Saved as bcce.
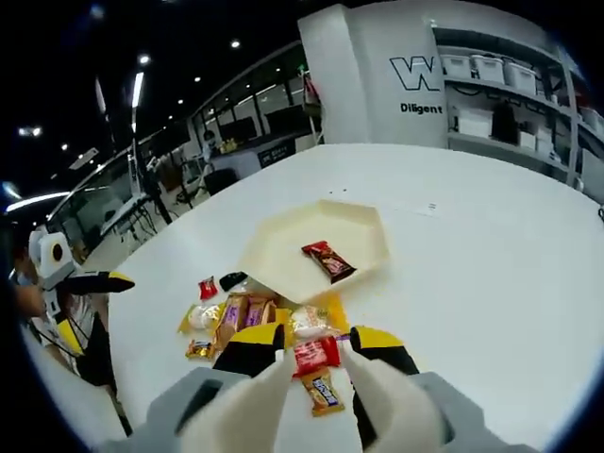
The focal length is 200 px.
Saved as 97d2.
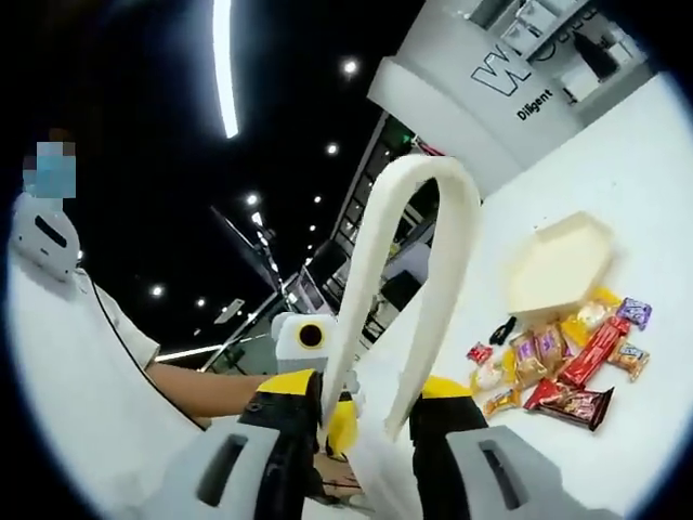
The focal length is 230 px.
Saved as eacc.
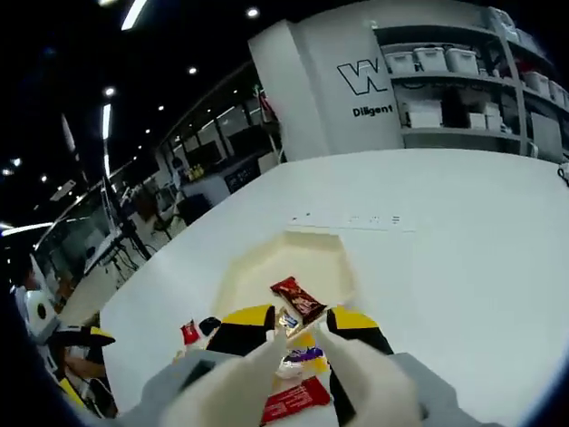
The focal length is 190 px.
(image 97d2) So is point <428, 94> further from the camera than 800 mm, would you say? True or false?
true
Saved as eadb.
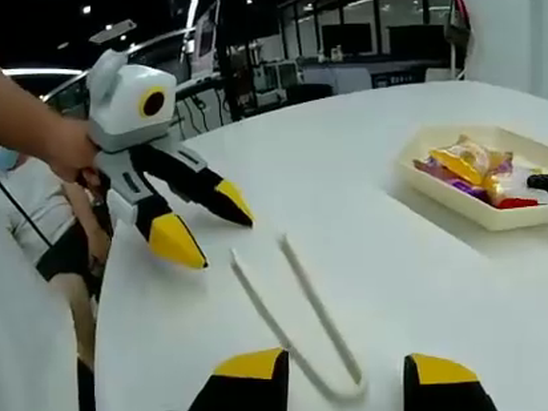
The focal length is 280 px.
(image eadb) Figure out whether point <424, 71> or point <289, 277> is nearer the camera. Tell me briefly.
Point <289, 277>, by the look of it.
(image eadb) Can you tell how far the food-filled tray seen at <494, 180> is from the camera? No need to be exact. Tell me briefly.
175 mm.
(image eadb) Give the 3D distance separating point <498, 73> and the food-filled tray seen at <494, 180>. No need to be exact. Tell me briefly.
The distance is about 2485 mm.
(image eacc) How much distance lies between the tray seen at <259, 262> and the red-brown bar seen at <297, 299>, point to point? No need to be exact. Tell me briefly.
Best guess: 130 mm.
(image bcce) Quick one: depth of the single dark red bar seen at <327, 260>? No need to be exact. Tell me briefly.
Approximately 249 mm.
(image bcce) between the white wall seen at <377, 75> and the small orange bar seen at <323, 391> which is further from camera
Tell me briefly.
I think the white wall.
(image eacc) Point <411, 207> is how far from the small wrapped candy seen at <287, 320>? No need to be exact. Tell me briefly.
roughly 328 mm
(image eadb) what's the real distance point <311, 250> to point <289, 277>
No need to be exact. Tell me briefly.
About 31 mm.
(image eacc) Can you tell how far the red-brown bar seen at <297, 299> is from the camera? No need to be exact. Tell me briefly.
224 mm from the camera.
